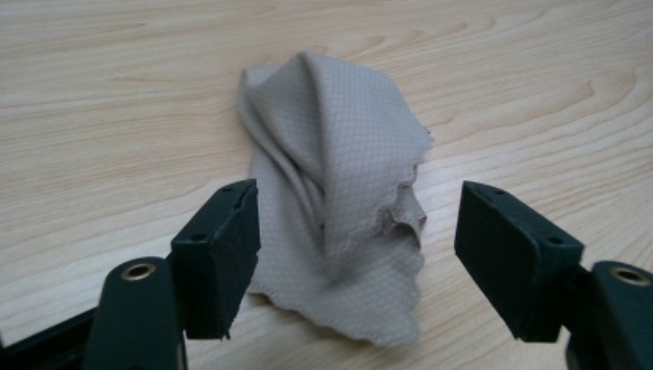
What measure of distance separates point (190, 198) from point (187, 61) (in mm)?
110

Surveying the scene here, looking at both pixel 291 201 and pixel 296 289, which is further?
pixel 291 201

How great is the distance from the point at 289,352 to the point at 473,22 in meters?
0.30

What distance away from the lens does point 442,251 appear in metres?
0.16

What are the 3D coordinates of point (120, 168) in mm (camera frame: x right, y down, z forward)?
(-104, -8, 169)

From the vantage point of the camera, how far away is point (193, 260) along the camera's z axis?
0.220 ft

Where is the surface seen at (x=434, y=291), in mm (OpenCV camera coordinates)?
(48, 48, 150)

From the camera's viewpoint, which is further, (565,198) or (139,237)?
(565,198)

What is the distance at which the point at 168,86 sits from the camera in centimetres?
20.7

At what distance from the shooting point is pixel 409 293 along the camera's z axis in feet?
0.45

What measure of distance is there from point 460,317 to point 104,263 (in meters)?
0.15

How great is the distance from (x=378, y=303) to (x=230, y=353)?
6.0 centimetres

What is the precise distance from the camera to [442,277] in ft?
0.51

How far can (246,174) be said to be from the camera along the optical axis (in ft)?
0.58

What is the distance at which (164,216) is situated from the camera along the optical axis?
0.16 metres

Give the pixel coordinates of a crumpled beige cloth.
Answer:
(345, 201)

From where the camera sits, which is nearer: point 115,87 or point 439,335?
point 439,335

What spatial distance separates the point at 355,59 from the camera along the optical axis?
0.24m
